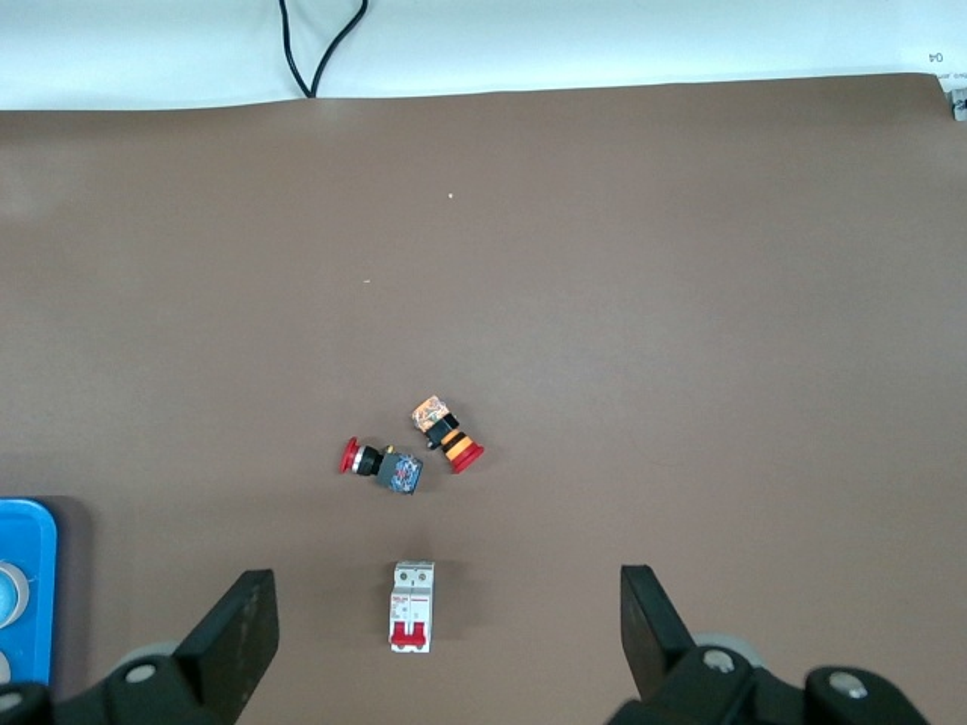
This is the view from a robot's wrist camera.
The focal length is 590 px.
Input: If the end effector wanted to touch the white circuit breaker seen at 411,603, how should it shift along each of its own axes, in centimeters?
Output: 5.4 centimeters to the left / 19.8 centimeters down / 34.5 centimeters forward.
